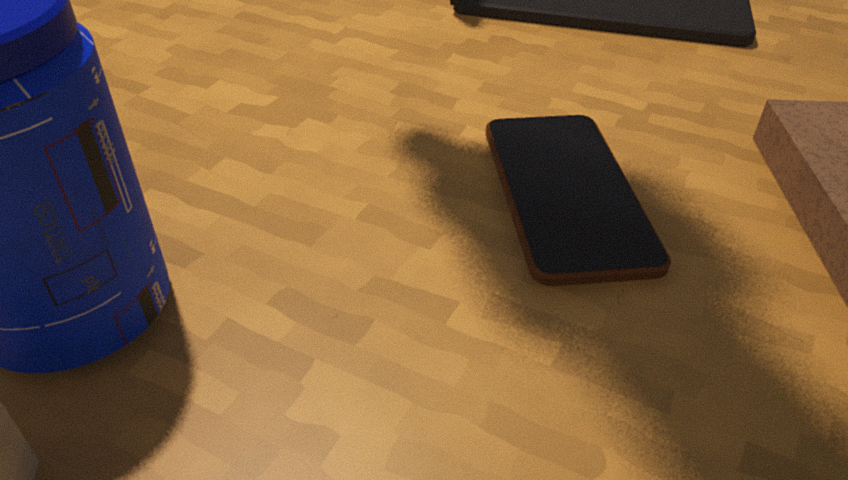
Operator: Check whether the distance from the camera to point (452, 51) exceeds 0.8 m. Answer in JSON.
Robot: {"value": false}
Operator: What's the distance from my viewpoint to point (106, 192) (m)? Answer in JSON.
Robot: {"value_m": 0.270}
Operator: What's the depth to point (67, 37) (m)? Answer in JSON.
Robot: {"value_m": 0.242}
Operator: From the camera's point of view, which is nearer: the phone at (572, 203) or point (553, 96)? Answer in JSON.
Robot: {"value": "phone at (572, 203)"}
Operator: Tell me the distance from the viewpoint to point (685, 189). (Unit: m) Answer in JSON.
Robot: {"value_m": 0.407}
